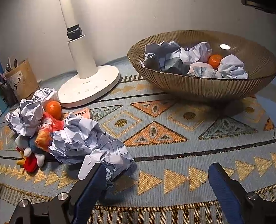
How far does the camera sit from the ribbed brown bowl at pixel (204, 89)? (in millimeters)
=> Around 159 millimeters.
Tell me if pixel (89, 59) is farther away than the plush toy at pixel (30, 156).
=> Yes.
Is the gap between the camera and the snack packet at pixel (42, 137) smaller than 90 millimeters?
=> No.
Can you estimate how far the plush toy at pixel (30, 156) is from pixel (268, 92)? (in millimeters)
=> Around 436 millimeters.
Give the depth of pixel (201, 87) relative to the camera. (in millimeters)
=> Around 158 millimeters.
